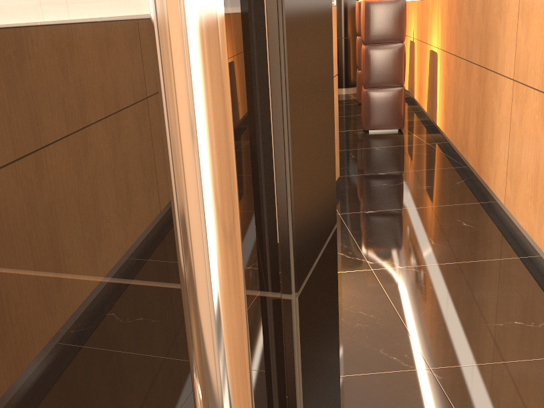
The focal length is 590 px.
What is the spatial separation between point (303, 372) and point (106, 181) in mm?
974

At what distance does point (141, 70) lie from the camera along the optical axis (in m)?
0.35

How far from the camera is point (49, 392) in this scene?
23cm

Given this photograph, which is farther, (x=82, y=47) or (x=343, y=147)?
(x=343, y=147)

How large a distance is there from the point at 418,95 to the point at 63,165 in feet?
27.7

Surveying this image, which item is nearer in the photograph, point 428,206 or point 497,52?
point 497,52

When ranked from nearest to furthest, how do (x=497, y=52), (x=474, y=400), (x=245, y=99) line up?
(x=245, y=99) → (x=474, y=400) → (x=497, y=52)

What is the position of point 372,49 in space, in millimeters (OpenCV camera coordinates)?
(1130, -1745, 6733)

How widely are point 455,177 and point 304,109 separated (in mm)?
4262

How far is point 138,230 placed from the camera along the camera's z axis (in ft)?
1.10

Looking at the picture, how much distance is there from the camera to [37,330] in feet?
0.72

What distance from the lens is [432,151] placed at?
6025 millimetres

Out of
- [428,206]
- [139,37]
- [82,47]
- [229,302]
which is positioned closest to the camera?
[229,302]

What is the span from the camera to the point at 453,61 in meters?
5.73

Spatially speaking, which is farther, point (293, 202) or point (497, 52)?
point (497, 52)

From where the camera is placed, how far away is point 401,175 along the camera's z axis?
17.2ft

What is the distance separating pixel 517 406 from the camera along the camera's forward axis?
2.21m

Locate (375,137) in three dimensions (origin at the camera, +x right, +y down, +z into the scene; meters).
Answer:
(1.18, -0.76, 6.81)

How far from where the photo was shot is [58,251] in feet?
0.78

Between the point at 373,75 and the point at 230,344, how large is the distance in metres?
6.87

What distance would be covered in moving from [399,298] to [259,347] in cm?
237

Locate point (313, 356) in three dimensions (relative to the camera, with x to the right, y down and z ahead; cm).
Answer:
(9, 33, 127)

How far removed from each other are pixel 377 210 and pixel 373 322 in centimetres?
165
